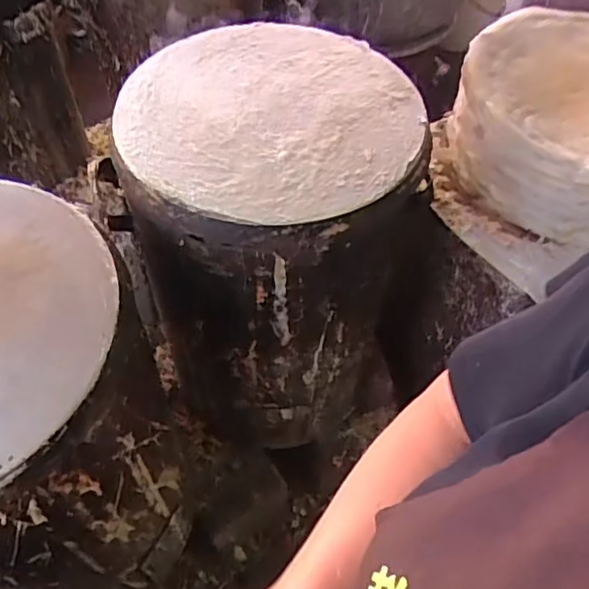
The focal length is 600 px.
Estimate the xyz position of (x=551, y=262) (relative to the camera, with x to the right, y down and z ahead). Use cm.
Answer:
(37.7, -4.7, 90.3)

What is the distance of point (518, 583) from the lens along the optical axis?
219 mm

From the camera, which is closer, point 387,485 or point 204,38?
point 387,485

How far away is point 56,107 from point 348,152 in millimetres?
760

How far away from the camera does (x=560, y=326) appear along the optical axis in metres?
0.28

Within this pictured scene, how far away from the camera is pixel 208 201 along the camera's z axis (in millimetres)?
655

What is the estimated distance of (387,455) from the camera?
415mm

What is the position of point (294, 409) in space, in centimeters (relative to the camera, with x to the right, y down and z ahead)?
(0.0, 19.2, 99.7)

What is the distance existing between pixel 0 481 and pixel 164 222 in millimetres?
320

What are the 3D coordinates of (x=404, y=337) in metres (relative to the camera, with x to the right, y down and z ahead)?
(0.218, 0.085, 1.197)

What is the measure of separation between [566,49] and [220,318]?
0.64 m

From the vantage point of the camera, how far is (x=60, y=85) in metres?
1.16

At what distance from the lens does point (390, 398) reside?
1.29 m

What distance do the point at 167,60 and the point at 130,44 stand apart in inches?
15.83

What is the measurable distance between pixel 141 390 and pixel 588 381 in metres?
0.51

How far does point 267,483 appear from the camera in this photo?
3.799ft

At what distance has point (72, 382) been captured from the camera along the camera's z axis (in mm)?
543

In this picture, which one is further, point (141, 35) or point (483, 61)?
point (141, 35)

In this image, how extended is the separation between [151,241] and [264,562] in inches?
34.41

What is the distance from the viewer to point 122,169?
0.70m

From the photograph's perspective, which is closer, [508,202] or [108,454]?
[108,454]

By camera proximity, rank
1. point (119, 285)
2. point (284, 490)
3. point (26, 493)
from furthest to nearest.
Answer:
point (284, 490) → point (119, 285) → point (26, 493)

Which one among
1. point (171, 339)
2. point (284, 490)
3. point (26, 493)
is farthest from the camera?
point (284, 490)
